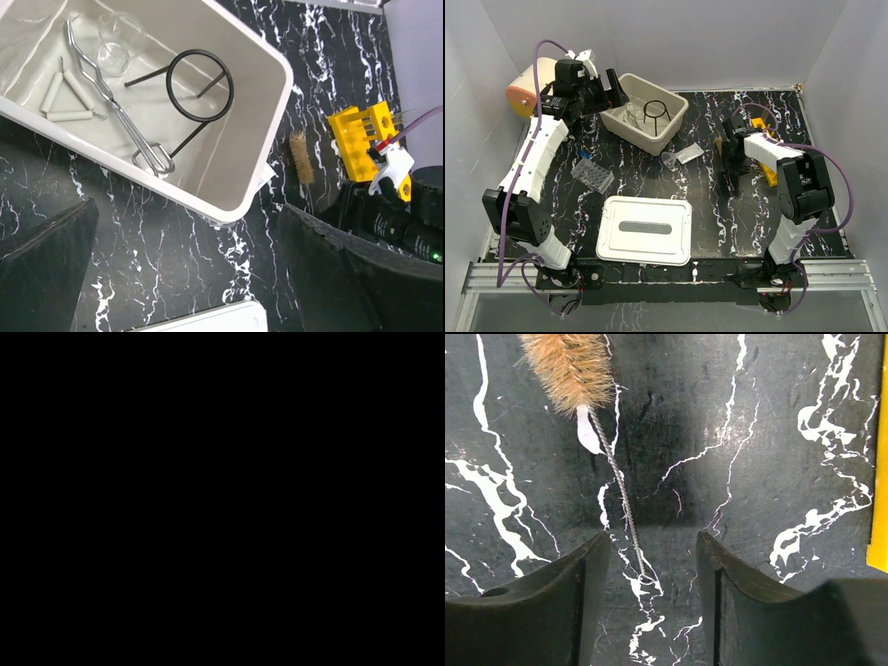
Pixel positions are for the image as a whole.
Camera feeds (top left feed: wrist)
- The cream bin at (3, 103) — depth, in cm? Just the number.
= 23.8
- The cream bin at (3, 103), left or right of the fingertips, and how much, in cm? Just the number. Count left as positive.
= 14.5
